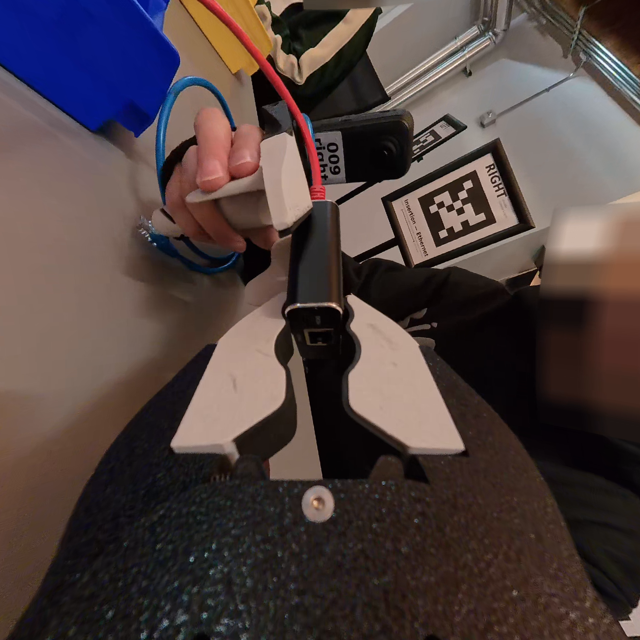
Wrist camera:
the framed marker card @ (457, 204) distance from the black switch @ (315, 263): 0.770 m
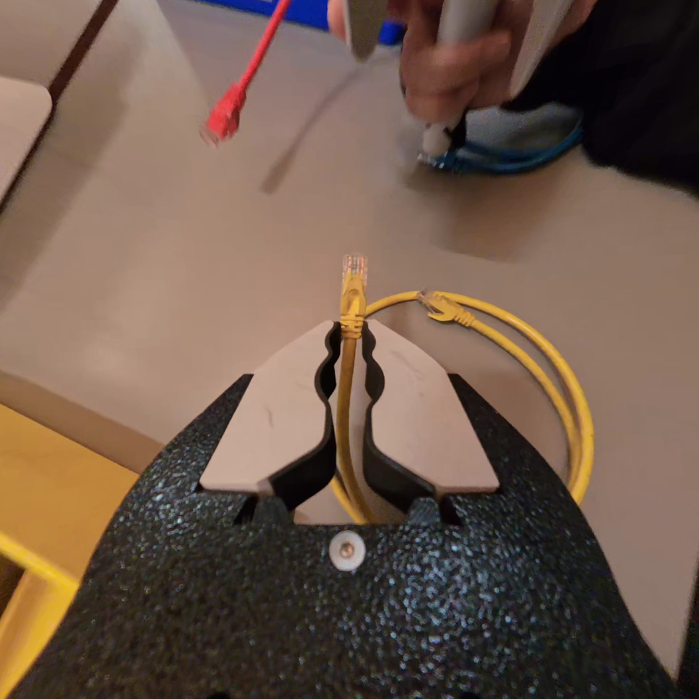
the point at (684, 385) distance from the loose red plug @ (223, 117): 0.331 m
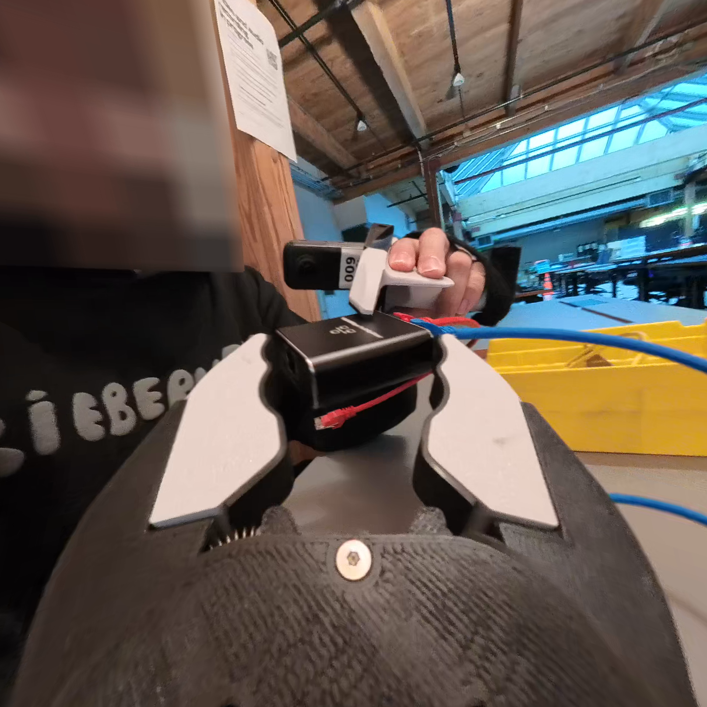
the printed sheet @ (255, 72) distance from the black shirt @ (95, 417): 1.123 m
